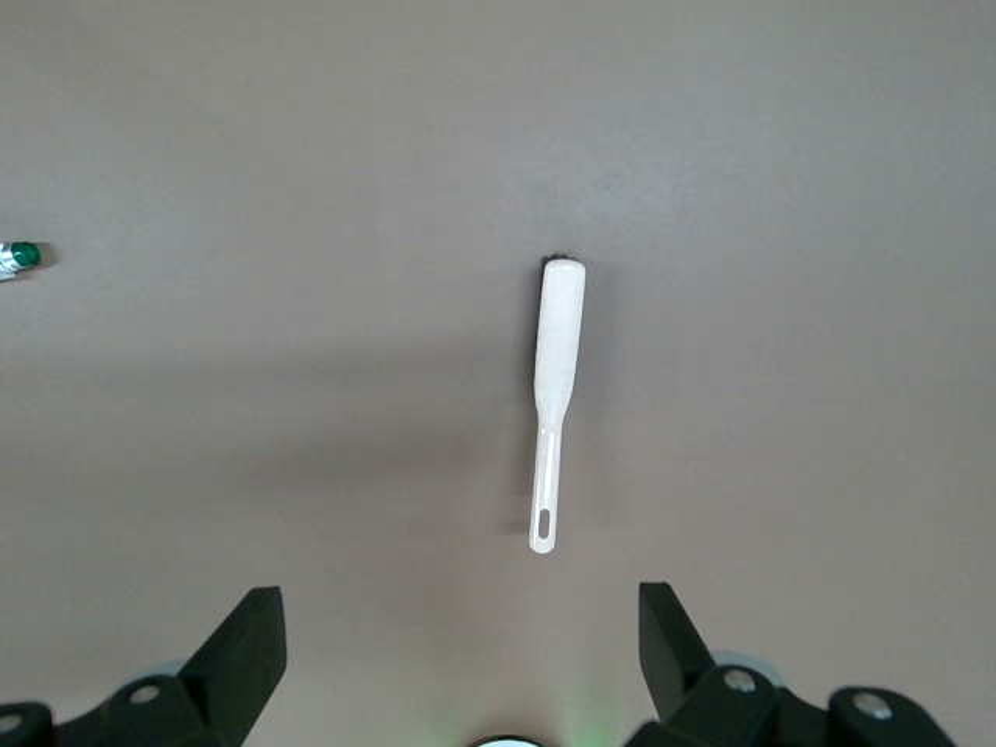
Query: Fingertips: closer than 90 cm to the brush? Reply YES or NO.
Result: YES
